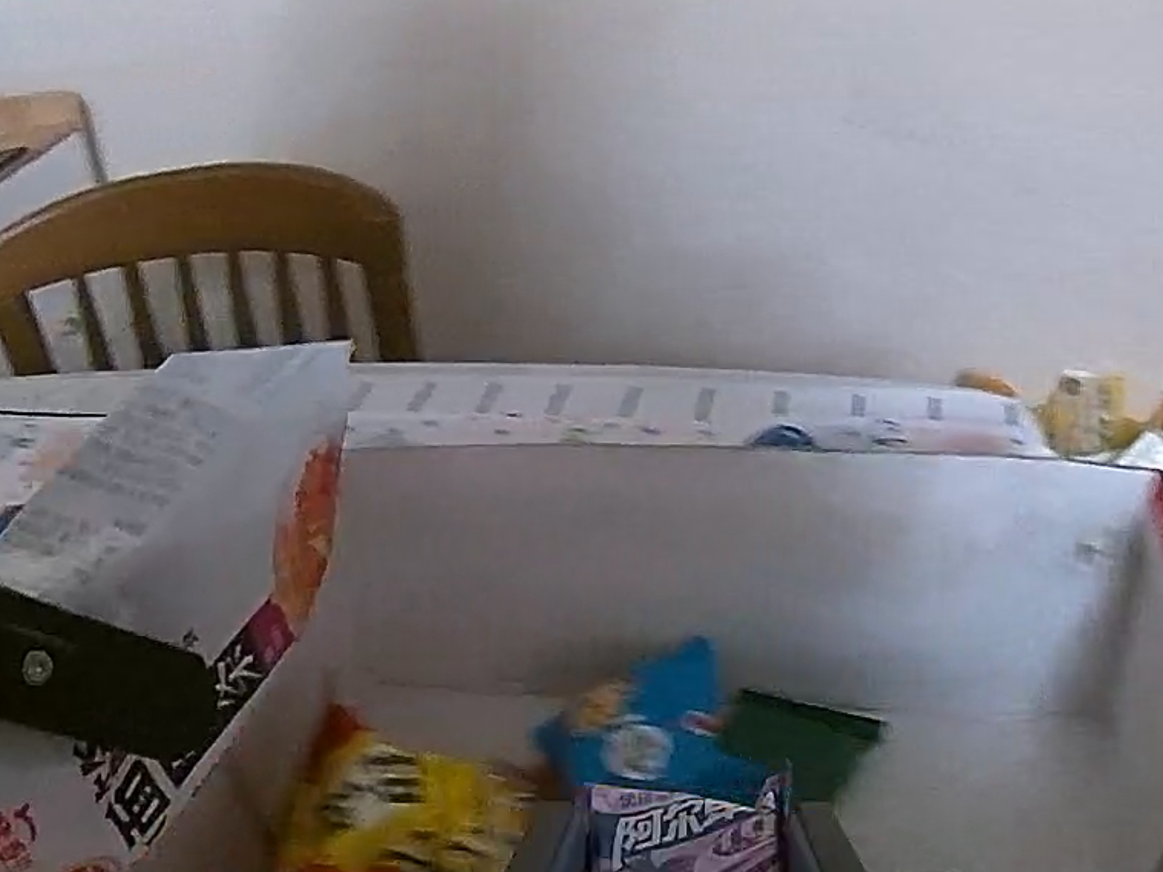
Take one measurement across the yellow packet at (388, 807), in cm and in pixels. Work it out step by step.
Actual size ~ 7.0 cm
Endpoints: (287, 812), (533, 800)
Apparent size = sqrt((533 - 287)**2 + (812 - 800)**2) = 246 px
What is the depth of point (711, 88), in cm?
111.0
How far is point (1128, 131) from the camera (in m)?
1.072
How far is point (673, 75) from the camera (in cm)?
110.7
